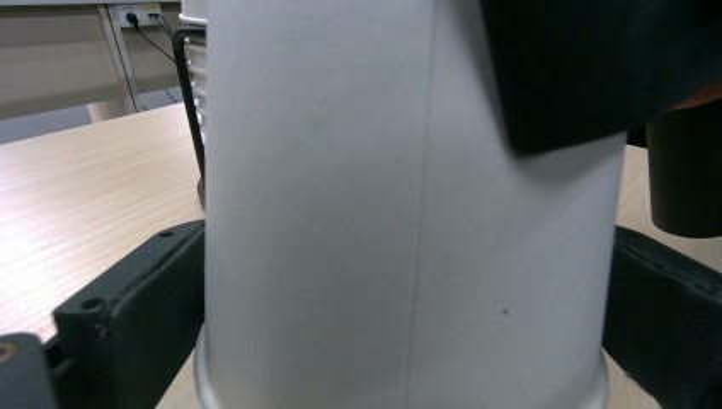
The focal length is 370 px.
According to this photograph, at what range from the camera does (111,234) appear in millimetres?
258

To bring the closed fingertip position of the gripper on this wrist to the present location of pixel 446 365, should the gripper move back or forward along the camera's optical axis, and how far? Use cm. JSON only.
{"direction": "back", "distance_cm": 5.8}

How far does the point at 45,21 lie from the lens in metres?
1.23

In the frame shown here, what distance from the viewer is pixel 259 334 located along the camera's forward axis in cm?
6.0

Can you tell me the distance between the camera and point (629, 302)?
0.225ft

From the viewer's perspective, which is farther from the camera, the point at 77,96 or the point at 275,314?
the point at 77,96

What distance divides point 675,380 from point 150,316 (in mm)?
91

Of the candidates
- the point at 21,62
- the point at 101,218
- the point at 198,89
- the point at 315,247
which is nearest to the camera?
the point at 315,247

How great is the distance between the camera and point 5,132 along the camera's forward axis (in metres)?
1.37

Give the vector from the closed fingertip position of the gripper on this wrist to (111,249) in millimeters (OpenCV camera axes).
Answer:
(-175, 22, 130)

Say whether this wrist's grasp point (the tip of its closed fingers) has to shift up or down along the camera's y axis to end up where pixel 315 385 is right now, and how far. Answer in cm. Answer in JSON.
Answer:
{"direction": "down", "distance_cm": 2.1}

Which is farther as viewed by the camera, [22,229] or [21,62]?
[21,62]

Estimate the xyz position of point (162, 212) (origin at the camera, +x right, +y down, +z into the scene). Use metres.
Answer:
(-0.152, 0.005, 0.282)

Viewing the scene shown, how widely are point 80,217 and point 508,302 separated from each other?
318 mm

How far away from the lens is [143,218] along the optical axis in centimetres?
27.4

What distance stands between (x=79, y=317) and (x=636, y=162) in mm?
469

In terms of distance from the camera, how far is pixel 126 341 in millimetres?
59

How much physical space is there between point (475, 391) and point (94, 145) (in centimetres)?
44.7

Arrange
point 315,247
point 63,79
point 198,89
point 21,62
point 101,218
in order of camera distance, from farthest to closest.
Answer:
1. point 63,79
2. point 21,62
3. point 101,218
4. point 198,89
5. point 315,247

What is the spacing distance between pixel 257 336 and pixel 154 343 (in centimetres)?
2.1

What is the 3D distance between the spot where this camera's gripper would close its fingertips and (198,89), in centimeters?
19.0

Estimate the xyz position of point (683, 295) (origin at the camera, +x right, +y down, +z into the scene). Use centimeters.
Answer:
(5.3, 1.5, 6.0)

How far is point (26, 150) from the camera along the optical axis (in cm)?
36.6

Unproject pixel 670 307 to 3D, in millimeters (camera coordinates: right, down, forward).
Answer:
(52, 17, 62)

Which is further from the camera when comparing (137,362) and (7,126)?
(7,126)

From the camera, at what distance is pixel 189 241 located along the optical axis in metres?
0.08

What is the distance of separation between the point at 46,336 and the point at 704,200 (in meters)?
0.29
